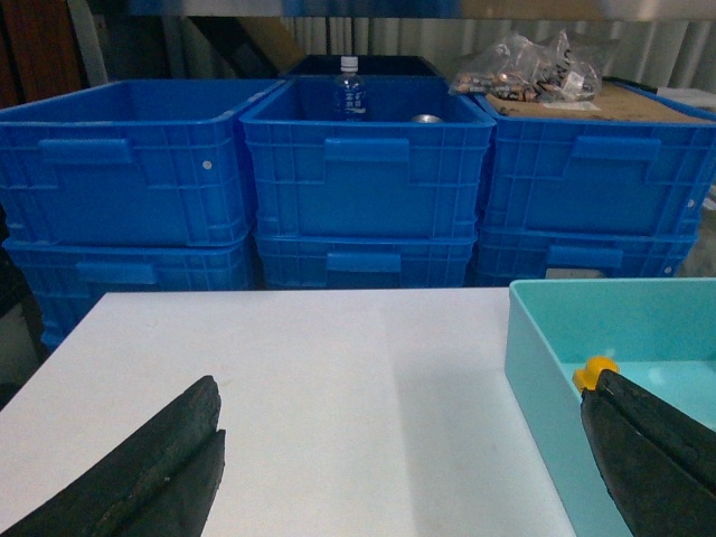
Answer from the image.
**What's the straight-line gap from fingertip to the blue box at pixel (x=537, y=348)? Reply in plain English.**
Straight-line range from the fingertips to the blue box at pixel (x=537, y=348): 293 mm.

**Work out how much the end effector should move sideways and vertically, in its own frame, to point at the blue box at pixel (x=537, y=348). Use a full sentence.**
To center the blue box at pixel (x=537, y=348) on the tool axis, the gripper moves 128 mm right and 161 mm down.

